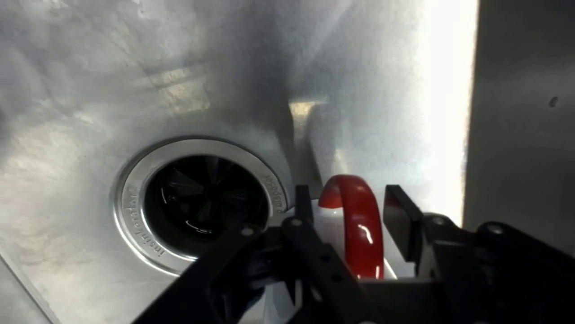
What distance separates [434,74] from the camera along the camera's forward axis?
19.5 cm

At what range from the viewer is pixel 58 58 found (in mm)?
175

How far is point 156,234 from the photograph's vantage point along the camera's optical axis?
24.0cm

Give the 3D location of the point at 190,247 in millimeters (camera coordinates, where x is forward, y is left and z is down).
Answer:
(254, 76, 65)

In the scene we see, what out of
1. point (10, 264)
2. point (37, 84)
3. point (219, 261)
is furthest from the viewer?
point (10, 264)

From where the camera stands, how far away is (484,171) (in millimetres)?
228

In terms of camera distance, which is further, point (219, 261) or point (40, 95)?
point (40, 95)

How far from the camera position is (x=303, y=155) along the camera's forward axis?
214 mm

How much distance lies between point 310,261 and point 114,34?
0.516 feet

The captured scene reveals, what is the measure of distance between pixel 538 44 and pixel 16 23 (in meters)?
0.283

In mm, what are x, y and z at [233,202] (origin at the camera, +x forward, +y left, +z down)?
(260, 44, 30)

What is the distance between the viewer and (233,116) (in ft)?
0.654

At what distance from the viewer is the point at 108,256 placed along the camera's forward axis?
0.238 m

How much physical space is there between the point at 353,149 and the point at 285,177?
0.160ft

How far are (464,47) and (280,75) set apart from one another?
106 millimetres

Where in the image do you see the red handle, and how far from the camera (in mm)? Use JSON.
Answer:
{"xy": [363, 225], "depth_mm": 157}

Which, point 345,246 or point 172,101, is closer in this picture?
point 345,246

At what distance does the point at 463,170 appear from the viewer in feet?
0.743
